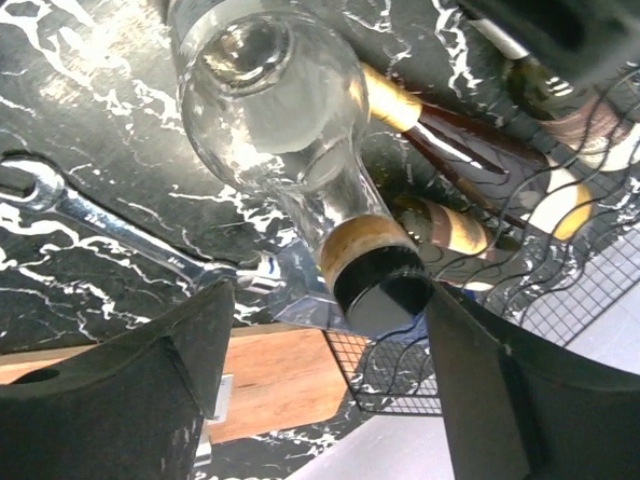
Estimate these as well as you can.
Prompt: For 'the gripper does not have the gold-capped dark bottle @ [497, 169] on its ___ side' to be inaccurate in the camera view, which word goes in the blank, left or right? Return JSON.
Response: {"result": "right"}

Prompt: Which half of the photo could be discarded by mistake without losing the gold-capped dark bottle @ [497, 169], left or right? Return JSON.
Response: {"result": "left"}

